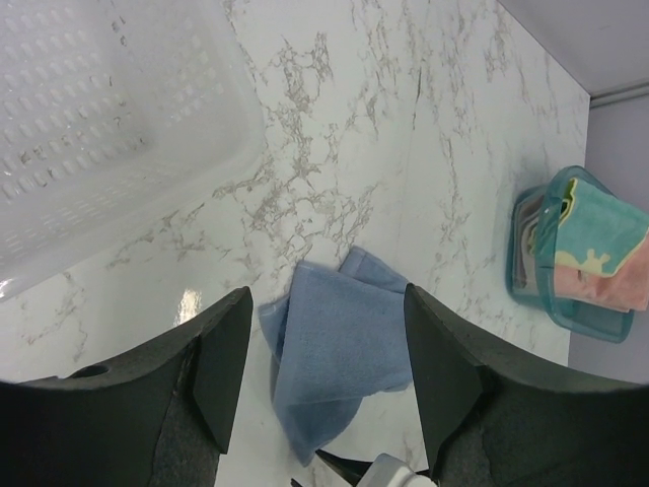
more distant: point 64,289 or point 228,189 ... point 228,189
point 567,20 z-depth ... 66.2 centimeters
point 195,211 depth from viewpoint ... 34.0 centimeters
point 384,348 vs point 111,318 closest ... point 111,318
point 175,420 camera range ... 7.7 centimeters
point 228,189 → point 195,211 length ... 3.7 centimeters
